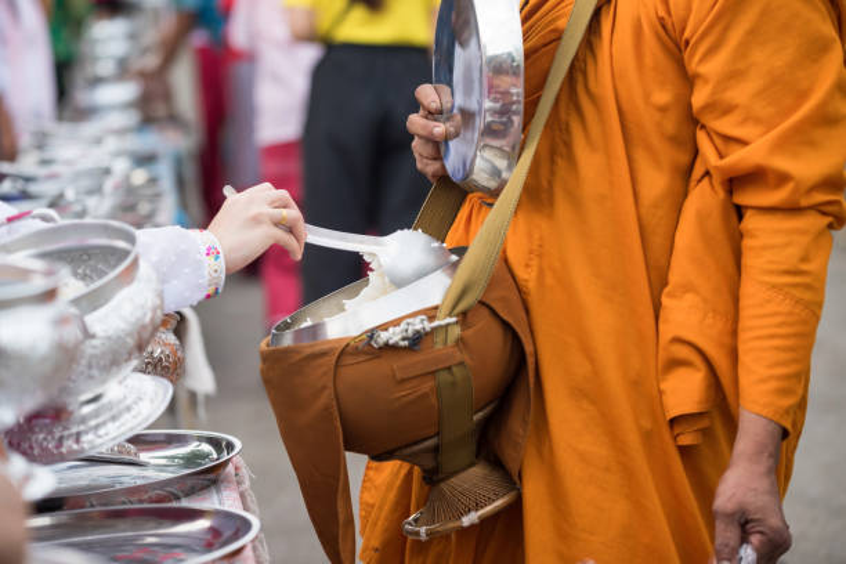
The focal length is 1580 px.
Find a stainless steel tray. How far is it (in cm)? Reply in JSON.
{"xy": [149, 480], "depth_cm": 164.0}
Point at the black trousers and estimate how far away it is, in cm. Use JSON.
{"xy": [358, 152], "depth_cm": 383.5}
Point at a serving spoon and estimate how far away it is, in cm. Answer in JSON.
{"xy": [386, 249], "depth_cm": 179.5}
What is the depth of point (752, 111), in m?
1.704
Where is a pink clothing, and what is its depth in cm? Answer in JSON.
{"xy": [277, 256], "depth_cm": 449.9}
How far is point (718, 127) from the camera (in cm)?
171.6
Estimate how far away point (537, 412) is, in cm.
183.7
